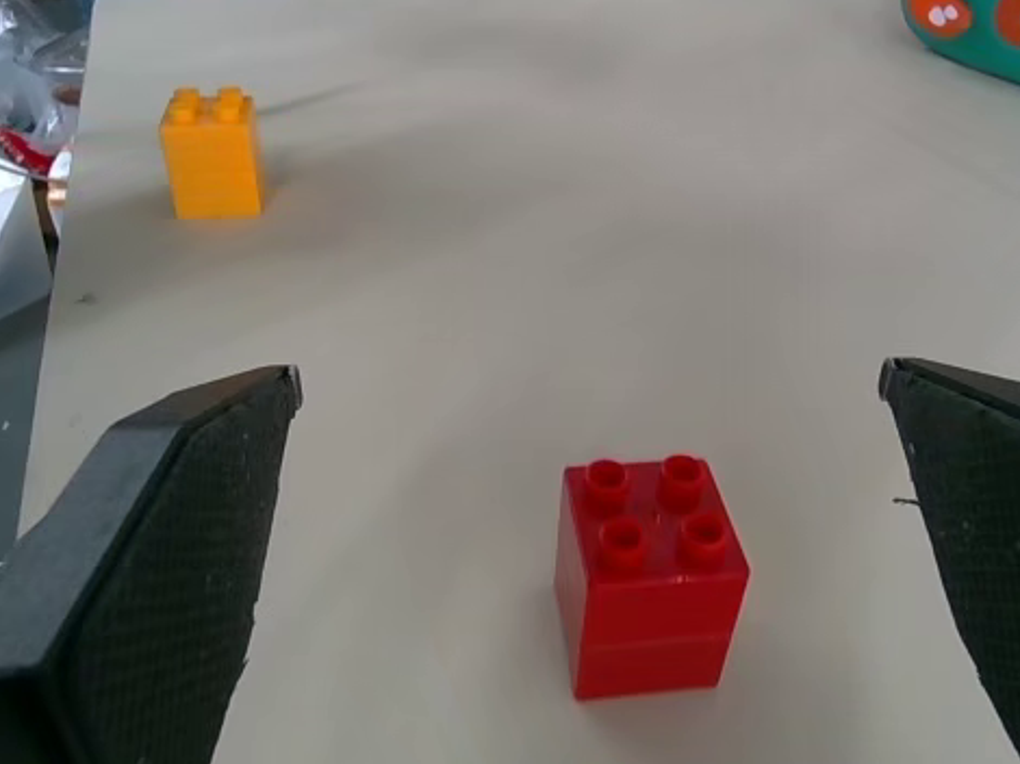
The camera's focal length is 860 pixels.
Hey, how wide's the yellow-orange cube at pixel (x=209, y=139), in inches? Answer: 1.3 inches.
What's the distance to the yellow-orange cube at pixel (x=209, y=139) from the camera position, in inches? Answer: 12.3 inches.
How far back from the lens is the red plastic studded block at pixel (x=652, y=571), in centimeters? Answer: 15.7 centimeters.
